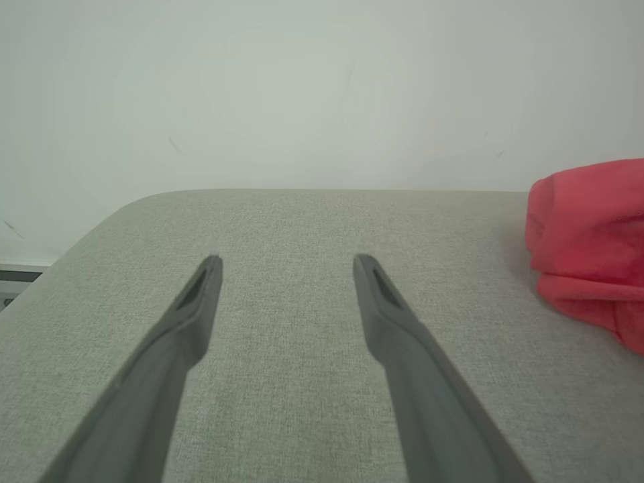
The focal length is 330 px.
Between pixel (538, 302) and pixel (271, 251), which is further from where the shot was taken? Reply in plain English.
In this photo, of pixel (271, 251) and pixel (538, 302), the more distant one is pixel (271, 251).

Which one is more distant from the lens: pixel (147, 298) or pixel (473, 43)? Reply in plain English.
Of pixel (147, 298) and pixel (473, 43), the more remote from the camera is pixel (473, 43).

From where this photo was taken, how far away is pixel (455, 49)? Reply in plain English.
The estimated depth of pixel (455, 49) from the camera is 51.9 cm.

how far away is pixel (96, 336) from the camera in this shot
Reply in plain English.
As far as I can tell, pixel (96, 336) is 23.0 cm from the camera.

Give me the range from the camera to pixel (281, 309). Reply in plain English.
Measured from the camera, pixel (281, 309) is 25.0 cm away.

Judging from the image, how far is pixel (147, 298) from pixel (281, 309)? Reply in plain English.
The direct distance between pixel (147, 298) and pixel (281, 309) works out to 11.8 cm.

